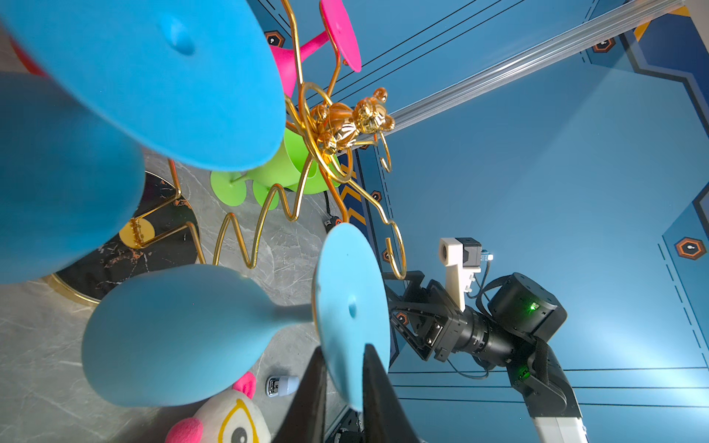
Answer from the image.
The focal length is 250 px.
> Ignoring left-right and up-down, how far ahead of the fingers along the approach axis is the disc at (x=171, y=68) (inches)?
0.4 inches
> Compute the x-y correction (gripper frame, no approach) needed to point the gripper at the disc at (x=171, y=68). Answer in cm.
left 4.3 centimeters, up 9.1 centimeters
